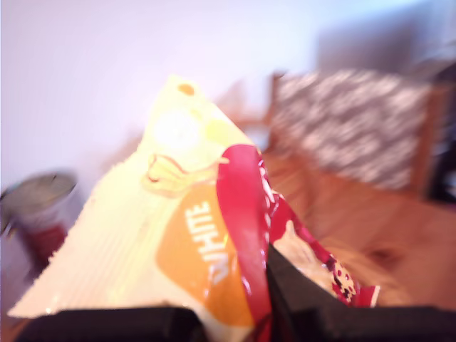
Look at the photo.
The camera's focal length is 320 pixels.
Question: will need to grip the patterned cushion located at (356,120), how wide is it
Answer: The true width of the patterned cushion located at (356,120) is 7.3 inches.

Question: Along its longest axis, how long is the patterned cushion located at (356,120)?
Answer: Measured along its longest side, the patterned cushion located at (356,120) is about 10.5 inches.

